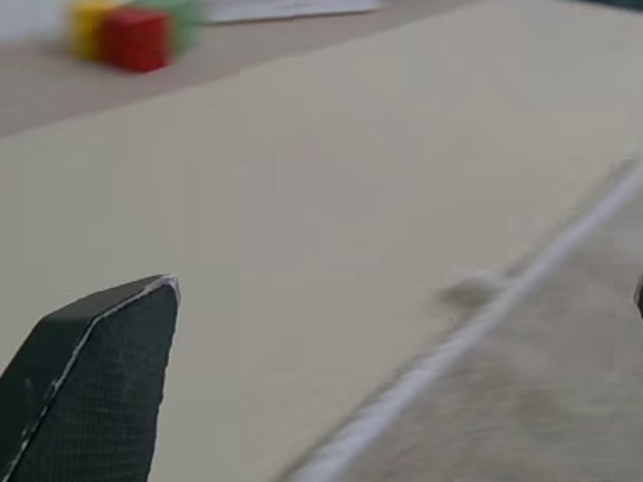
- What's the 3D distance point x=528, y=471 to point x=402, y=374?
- 5.3 centimeters
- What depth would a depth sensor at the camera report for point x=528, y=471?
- 18.1 centimeters
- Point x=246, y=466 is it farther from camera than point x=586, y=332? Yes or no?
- No
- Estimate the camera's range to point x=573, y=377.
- 21.3 centimeters
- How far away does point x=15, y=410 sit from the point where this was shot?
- 6.4 centimeters
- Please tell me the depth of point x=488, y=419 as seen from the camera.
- 19.7 centimeters
